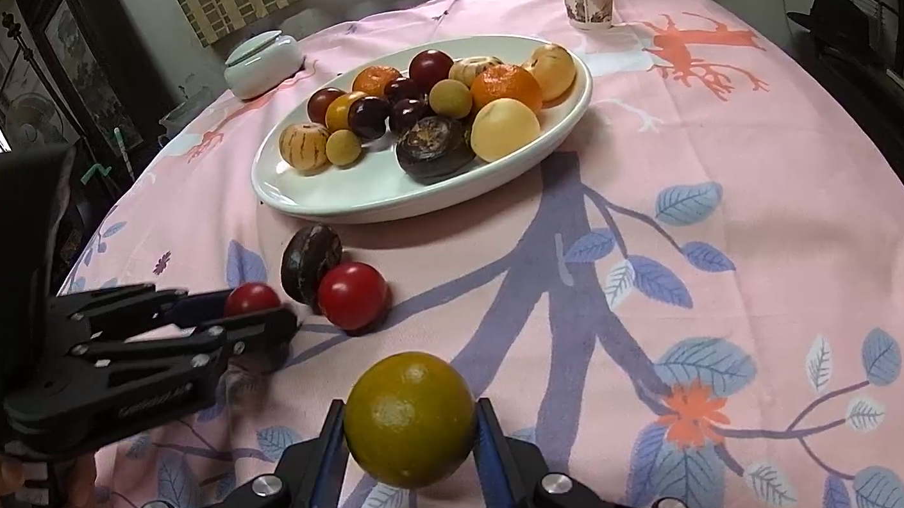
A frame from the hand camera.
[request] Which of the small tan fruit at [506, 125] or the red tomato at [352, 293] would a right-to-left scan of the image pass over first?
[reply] The small tan fruit.
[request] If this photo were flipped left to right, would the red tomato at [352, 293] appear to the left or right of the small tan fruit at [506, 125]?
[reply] Right.
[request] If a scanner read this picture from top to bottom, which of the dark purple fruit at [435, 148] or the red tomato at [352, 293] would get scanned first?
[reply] The dark purple fruit.
